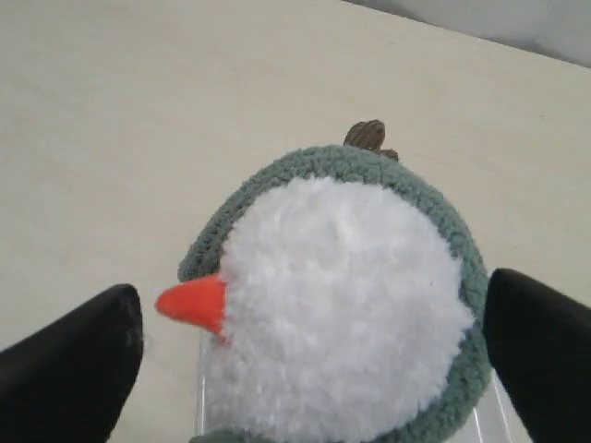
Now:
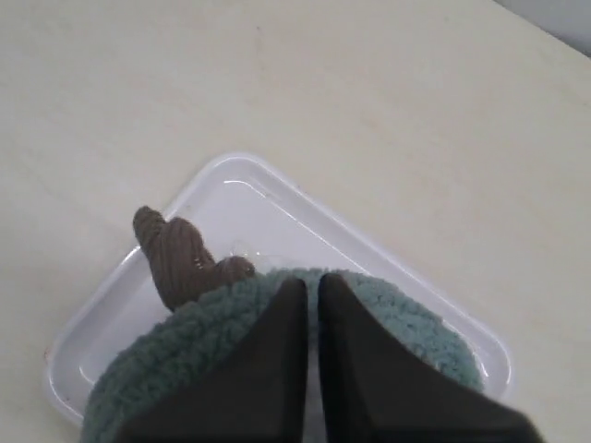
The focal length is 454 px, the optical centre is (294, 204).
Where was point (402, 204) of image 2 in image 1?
hidden
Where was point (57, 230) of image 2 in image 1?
[81, 217]
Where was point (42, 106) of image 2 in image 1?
[76, 137]
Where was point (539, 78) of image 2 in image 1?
[480, 72]
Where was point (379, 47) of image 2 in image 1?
[335, 68]
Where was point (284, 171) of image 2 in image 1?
[260, 160]
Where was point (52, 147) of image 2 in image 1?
[80, 162]
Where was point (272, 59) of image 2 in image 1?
[248, 87]
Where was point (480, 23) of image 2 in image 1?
[420, 41]
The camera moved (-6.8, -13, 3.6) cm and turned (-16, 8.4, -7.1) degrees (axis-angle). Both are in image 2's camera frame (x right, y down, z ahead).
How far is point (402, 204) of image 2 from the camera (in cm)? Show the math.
In image 1: hidden, so can't triangulate
Depth by eye ≈ 34.3 cm
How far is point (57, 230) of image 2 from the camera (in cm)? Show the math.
In image 1: (81, 217)
Lens distortion: small
Corrected for the turn = (81, 217) rotated by (16, -8.4, 7.1) degrees = (-10, 48)
Parallax in y = 48 - 230 = -182 px
Pixels from centre = 48 - 204 = -156 px
Depth = (focal length * move down - pixels from centre * move ahead) / parallax = (454 * (-13) - (-156) * 3.6) / (-182) = (-5902 - (-561.6)) / (-182) = -5340.4 / (-182) = 29.3 cm
